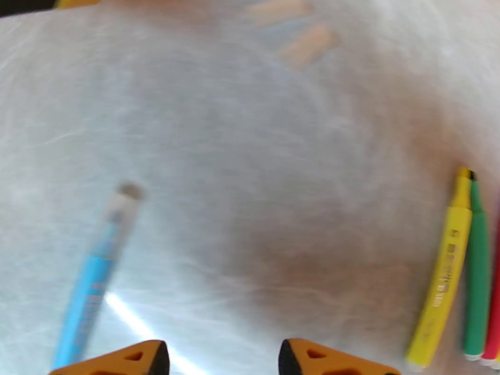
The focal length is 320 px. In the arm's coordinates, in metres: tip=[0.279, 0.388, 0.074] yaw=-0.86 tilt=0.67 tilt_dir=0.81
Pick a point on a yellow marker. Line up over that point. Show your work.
Yellow marker: at (446, 277)
Spot straight below the gripper: (229, 305)
Gap right in the image ~ 0.124 m
Gap up in the image ~ 0.007 m
Image right, in the arm's axes = (cos(yaw), sin(yaw)) = (cos(-0.86), sin(-0.86)) = (0.652, -0.758)
Image up, in the arm's axes = (-sin(yaw), cos(yaw)) = (0.758, 0.652)
Move = gap right * image right + gap up * image up = 0.124 * (0.652, -0.758) + 0.007 * (0.758, 0.652) = (0.086, -0.089) m
New position = tip + move = (0.279, 0.388) + (0.086, -0.089) = (0.365, 0.299) m
Distance to move = sqrt(0.086**2 + (-0.089)**2) = 0.124 m
Lined up before moving (within 0.02 m)? 0.124 >= 0.02, so no
